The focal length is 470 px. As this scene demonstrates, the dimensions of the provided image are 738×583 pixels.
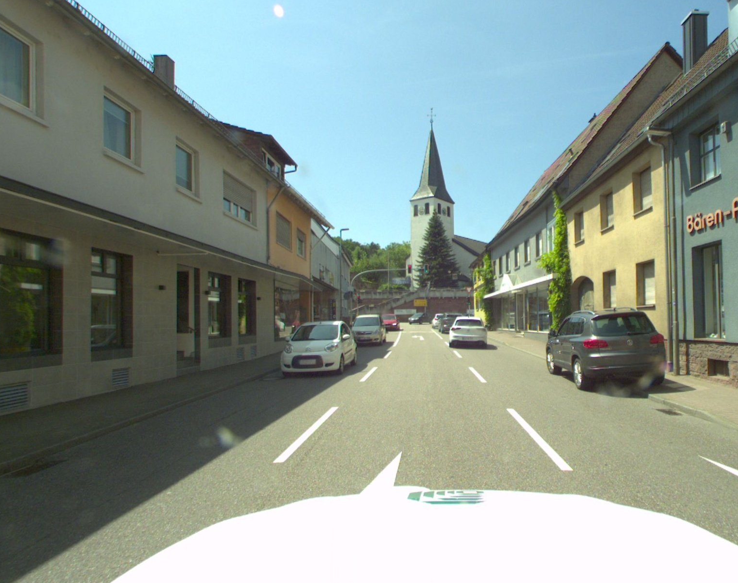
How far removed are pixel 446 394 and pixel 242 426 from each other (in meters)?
3.68

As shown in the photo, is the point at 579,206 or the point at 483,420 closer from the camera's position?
the point at 483,420

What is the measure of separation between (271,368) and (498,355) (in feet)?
26.9

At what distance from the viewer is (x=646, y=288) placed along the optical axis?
12.5 metres

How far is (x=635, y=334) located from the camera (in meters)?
8.46

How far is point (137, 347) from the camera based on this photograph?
11.1 metres

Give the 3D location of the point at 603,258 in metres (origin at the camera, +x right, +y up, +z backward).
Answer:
(8.03, 1.11, -15.05)

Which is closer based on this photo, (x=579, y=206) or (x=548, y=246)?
(x=579, y=206)

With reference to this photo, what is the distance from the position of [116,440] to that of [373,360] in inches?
411

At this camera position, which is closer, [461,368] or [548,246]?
[461,368]

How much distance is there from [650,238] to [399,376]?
7708 millimetres

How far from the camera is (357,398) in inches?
347

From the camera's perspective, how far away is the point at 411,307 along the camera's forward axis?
7432 cm

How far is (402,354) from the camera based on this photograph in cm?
1795

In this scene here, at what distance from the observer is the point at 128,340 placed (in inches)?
432

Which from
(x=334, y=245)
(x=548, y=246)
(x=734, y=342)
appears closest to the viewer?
(x=734, y=342)

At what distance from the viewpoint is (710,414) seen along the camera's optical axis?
6459 millimetres

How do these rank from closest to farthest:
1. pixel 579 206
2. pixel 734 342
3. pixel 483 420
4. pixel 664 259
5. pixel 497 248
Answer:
pixel 483 420, pixel 734 342, pixel 664 259, pixel 579 206, pixel 497 248

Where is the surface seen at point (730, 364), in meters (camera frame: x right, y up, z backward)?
(7.39, -1.48, -8.54)

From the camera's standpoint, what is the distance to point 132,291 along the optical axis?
11.1 metres

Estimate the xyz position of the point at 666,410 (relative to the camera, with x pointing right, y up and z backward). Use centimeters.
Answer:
(504, -198, -719)

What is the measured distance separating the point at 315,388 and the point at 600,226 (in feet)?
36.5

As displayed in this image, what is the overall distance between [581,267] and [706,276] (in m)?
7.51
